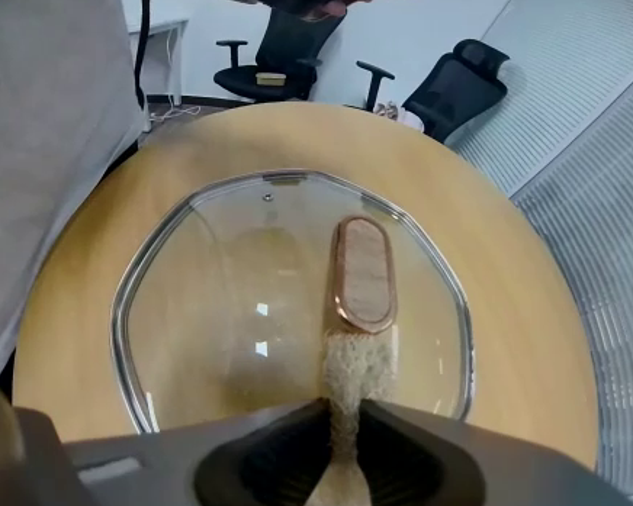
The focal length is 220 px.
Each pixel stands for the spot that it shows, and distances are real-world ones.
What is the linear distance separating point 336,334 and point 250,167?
21.0cm

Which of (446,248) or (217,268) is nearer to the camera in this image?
(217,268)

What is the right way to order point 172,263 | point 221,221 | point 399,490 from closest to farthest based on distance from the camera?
point 399,490, point 172,263, point 221,221

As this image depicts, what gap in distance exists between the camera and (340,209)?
0.776 feet

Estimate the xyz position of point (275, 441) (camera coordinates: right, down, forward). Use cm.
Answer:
(-1.7, 6.4, 6.0)

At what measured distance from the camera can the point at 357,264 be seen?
0.113 m

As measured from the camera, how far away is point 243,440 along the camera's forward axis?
0.185ft

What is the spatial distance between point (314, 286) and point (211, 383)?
0.103m

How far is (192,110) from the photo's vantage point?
1.634 meters

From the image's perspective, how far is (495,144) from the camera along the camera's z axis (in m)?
0.817

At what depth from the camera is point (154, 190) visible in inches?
7.56

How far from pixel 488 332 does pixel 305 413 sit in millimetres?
240

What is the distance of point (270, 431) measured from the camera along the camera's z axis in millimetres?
63

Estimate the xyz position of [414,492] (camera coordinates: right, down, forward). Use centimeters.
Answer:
(3.2, 8.2, 4.4)

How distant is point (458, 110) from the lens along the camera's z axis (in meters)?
0.934

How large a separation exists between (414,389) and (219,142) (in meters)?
0.333

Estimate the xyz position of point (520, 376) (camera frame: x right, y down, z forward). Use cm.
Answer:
(25.3, 14.6, 17.4)

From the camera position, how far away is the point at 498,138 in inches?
31.53

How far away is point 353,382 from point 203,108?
2.292 m

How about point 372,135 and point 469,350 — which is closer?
point 469,350

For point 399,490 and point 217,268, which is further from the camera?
point 217,268

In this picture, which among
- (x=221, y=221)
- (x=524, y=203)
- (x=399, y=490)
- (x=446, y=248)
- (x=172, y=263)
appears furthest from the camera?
(x=524, y=203)

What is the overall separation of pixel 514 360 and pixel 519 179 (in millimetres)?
871
